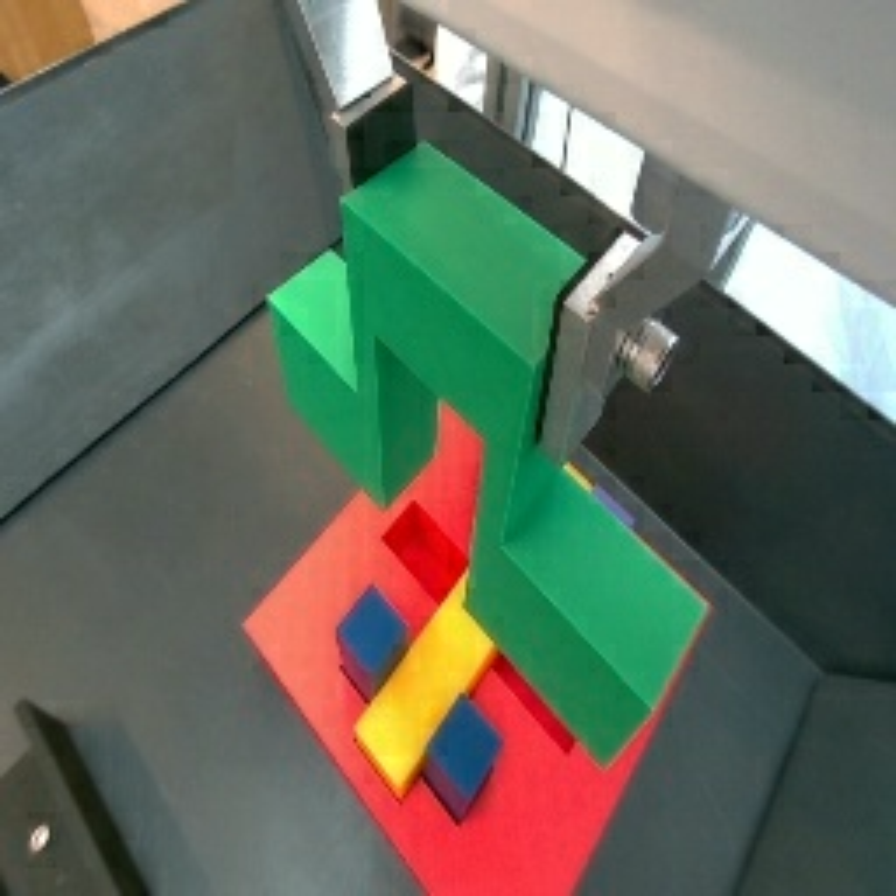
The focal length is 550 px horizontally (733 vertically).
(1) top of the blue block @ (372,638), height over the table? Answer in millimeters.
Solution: 109
